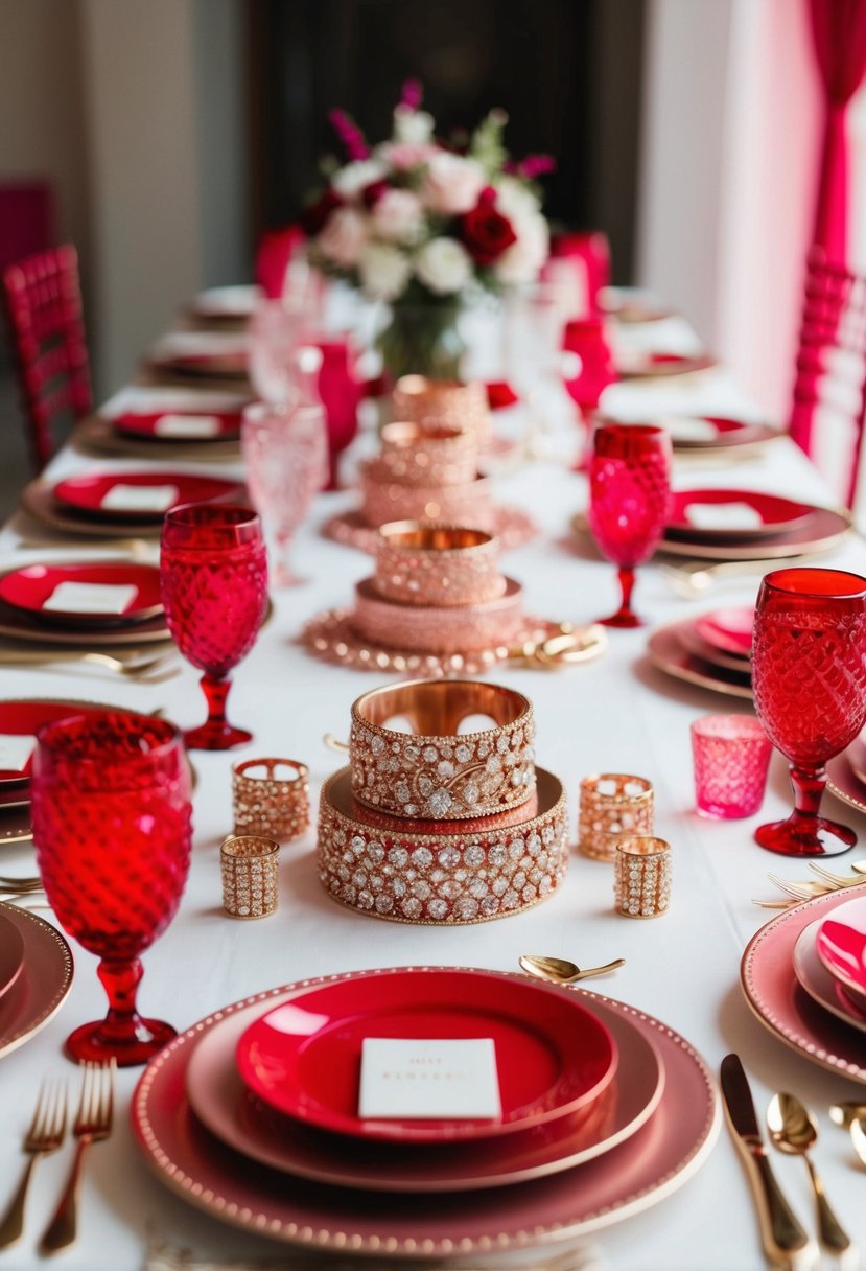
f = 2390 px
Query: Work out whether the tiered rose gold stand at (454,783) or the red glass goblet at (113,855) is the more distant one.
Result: The tiered rose gold stand.
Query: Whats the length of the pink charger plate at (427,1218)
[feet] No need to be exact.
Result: 1 ft.
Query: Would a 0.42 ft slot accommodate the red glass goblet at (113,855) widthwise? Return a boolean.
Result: True
